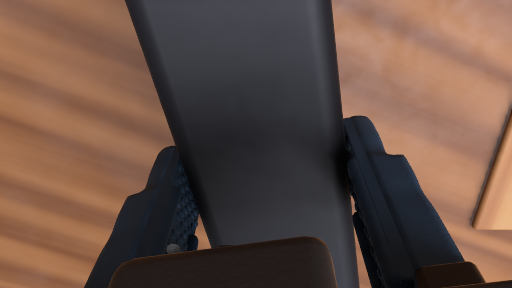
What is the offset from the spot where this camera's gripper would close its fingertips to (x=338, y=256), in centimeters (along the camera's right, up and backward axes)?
(2.9, -3.8, -0.1)

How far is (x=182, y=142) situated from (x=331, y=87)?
0.05 meters

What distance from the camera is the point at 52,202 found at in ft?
1.13

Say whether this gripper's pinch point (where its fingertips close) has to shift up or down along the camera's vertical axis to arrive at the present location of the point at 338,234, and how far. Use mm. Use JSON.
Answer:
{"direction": "down", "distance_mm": 28}

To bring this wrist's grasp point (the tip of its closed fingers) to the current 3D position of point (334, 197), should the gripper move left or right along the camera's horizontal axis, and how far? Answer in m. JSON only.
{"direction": "right", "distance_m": 0.024}

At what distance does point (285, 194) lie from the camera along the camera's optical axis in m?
0.14

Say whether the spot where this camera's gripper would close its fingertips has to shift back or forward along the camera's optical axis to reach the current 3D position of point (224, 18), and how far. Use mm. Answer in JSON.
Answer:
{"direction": "back", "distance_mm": 45}

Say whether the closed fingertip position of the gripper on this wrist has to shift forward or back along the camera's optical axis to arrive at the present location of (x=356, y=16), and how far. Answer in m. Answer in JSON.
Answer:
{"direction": "forward", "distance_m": 0.104}

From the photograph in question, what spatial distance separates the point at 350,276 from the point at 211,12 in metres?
0.12

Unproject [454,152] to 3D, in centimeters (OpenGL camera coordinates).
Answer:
(15.7, -0.7, -31.4)

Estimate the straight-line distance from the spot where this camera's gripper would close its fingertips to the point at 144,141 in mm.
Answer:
180

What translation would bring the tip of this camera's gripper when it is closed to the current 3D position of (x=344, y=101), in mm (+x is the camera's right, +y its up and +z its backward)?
(61, 38, -135)

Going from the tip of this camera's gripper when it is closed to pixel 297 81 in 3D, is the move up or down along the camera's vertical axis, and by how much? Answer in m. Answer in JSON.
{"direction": "up", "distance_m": 0.026}

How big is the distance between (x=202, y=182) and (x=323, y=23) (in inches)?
2.68

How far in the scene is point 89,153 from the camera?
0.32m

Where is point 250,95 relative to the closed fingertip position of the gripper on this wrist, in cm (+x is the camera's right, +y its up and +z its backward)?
(-0.6, 2.2, 3.4)

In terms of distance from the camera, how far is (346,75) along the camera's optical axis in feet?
0.93

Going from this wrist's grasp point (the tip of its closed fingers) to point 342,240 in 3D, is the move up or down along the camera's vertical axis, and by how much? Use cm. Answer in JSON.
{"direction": "down", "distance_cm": 3.1}

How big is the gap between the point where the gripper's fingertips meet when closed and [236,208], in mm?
23

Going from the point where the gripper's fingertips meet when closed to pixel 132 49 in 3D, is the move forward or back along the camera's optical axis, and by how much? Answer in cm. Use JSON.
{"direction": "forward", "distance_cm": 11.7}
